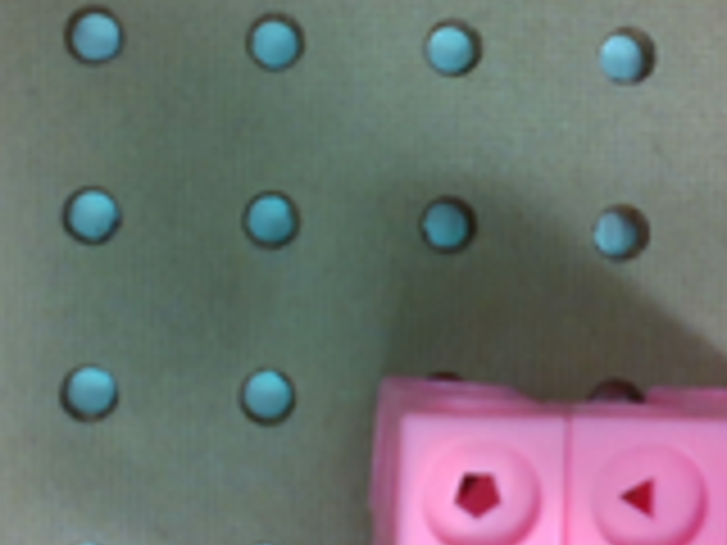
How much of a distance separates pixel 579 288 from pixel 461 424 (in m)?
0.048

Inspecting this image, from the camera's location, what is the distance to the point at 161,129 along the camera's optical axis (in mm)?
197

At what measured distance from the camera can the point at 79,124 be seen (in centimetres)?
19.7

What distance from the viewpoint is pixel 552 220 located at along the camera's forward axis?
0.202m

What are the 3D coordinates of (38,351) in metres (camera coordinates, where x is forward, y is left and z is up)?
(0.197, 0.046, -0.011)

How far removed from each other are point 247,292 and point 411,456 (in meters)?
0.047

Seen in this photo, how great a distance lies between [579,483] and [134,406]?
0.224ft

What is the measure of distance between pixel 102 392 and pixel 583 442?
0.074 metres

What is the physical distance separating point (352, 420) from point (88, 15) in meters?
0.069

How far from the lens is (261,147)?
0.651 feet

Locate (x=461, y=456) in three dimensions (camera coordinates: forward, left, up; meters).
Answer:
(0.163, -0.011, -0.022)

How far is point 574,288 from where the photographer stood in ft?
0.663

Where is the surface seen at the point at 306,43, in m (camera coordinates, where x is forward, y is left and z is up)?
(0.198, 0.008, 0.033)

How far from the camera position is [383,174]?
20.0 centimetres

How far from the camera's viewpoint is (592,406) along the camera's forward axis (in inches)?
6.85

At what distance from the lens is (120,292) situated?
0.198 metres

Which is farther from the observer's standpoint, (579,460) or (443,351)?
(443,351)

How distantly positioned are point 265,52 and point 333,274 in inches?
1.32

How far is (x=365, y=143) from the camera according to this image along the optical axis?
7.85 inches

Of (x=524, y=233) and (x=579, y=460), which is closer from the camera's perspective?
(x=579, y=460)
